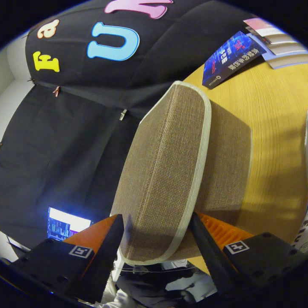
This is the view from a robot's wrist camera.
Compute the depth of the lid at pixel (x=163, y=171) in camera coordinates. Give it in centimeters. 13.0 centimeters
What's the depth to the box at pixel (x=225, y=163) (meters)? 0.177 meters
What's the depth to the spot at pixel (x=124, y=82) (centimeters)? 86.1 centimeters
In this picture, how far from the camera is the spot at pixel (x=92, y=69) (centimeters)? 72.3 centimeters
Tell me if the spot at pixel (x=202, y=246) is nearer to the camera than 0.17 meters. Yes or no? yes
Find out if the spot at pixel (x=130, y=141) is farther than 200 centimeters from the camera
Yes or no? no
